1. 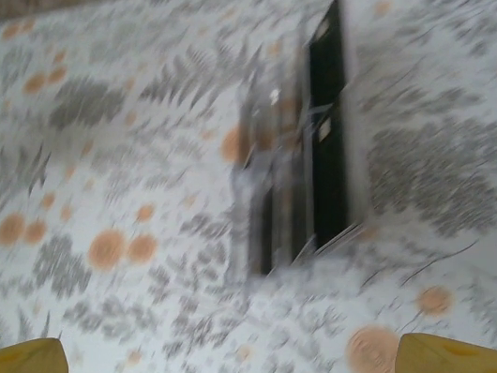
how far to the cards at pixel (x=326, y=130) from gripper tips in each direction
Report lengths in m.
right: 0.059 m, up: 0.025 m, forward: 0.147 m

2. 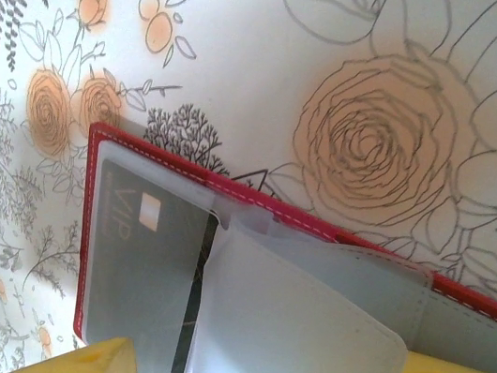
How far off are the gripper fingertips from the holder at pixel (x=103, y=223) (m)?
0.072 m

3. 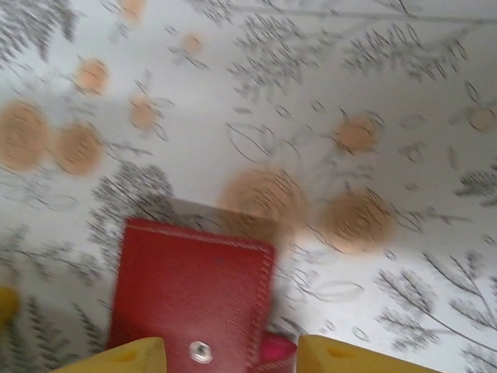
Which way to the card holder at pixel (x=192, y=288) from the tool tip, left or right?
left

